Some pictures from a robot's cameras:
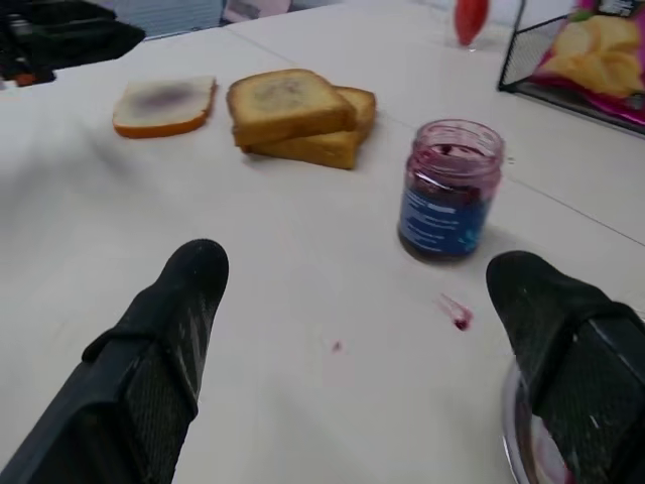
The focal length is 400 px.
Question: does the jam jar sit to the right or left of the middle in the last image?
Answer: right

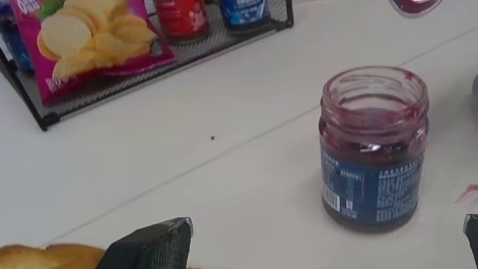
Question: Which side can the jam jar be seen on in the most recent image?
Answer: right

